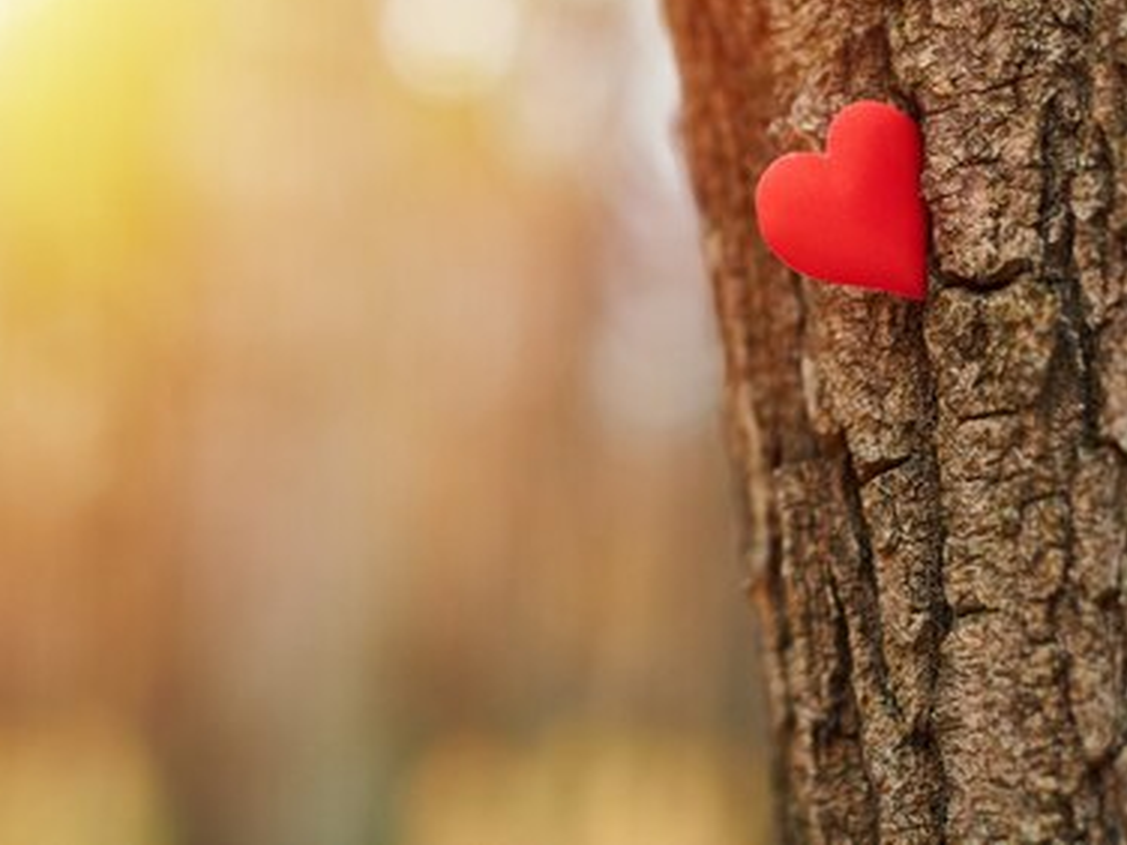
**what depth is the heart shape on bark at
Report lengths in centimetres.**
Looks like 42.6 centimetres.

**what depth is pixel 1050,139 at
Report lengths in centimetres.**
Looks like 42.3 centimetres.

**what depth is pixel 741,103 at
Report lengths in centimetres.**
Looks like 47.9 centimetres.

